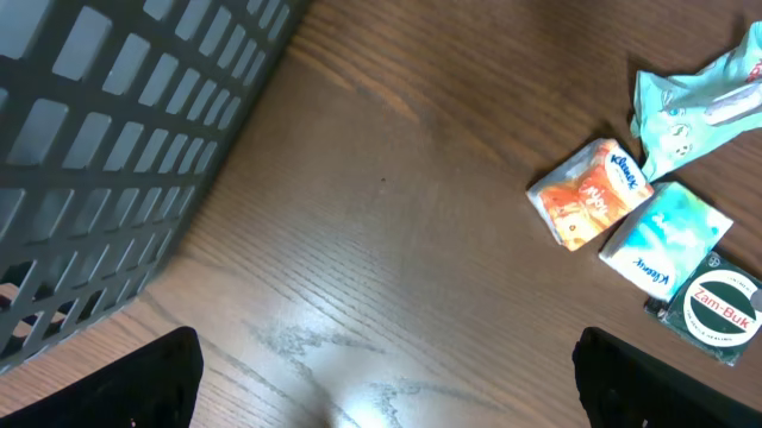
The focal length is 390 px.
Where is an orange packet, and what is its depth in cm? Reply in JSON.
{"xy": [597, 188], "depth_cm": 27.2}
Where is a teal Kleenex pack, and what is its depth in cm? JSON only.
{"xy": [668, 235], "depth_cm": 27.2}
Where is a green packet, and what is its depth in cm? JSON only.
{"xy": [712, 314], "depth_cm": 27.7}
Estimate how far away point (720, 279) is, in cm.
27.6
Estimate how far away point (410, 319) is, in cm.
31.7
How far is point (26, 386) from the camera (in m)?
0.338
